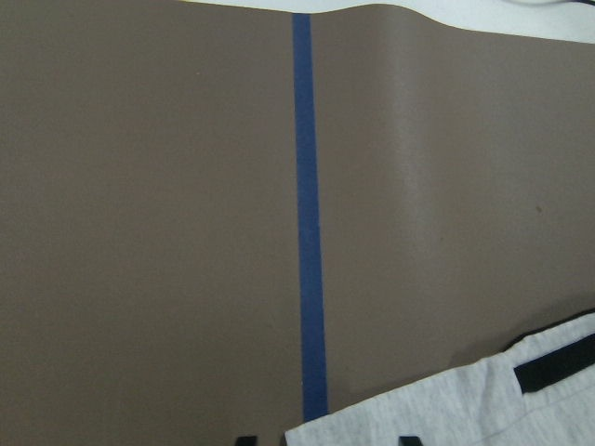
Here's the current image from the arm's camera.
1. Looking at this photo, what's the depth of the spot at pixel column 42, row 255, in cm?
18.1 centimetres
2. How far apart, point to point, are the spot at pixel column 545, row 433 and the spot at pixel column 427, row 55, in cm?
20.1 centimetres
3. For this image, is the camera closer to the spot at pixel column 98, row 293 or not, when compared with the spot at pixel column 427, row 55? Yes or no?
yes
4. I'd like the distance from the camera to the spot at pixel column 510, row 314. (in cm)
20.3 centimetres
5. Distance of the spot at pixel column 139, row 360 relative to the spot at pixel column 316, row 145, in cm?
12.8 centimetres
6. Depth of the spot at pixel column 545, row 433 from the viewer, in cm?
18.1 centimetres
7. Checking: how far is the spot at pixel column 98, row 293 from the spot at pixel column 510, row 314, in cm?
18.4 centimetres
